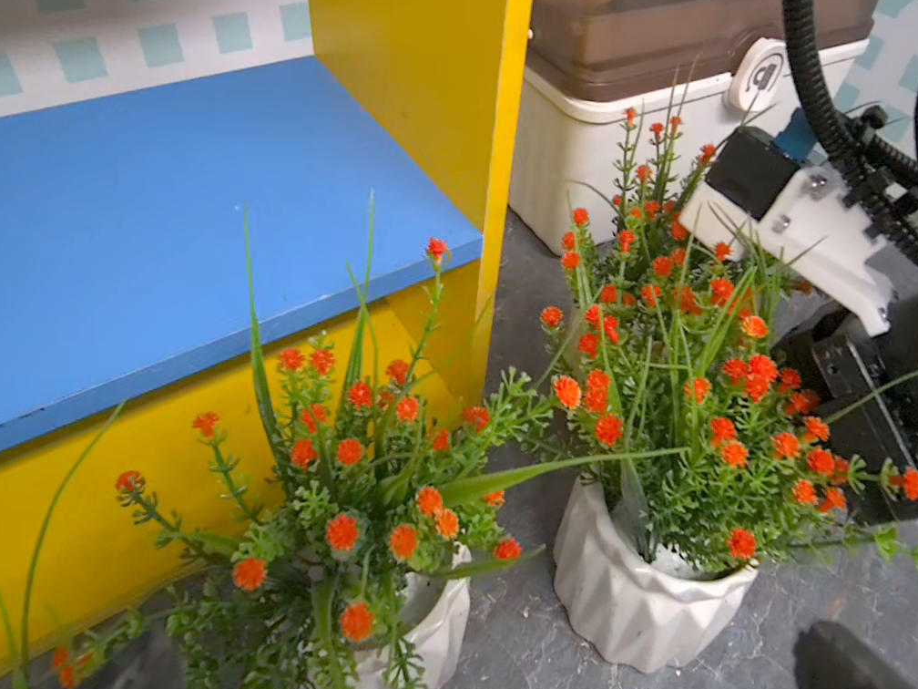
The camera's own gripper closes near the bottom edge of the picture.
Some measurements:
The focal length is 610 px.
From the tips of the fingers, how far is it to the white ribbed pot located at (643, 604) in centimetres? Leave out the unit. 20.1
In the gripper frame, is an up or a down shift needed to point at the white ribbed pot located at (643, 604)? down
